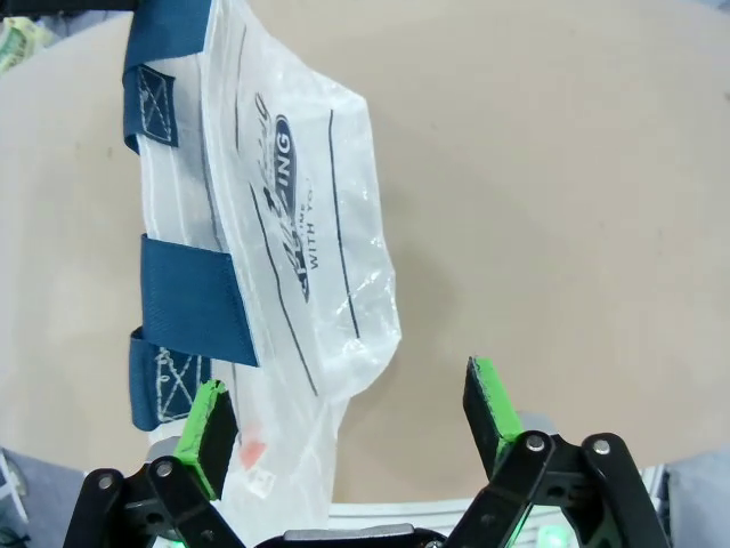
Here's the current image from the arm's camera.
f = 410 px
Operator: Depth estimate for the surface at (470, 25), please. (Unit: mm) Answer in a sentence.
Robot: From the viewpoint of this photo, the surface at (470, 25) is 369 mm away.
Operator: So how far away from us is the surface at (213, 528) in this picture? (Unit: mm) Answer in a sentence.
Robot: The surface at (213, 528) appears at a camera distance of 71 mm.
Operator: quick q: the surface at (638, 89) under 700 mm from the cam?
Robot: yes
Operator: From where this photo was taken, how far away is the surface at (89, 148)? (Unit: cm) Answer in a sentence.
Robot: Measured from the camera, the surface at (89, 148) is 42.4 cm away.
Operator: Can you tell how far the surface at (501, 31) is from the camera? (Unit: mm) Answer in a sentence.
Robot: Seen from the camera, the surface at (501, 31) lies at a depth of 366 mm.
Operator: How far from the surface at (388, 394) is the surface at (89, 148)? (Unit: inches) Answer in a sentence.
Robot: Measured in 3D, the distance from the surface at (89, 148) to the surface at (388, 394) is 18.5 in.
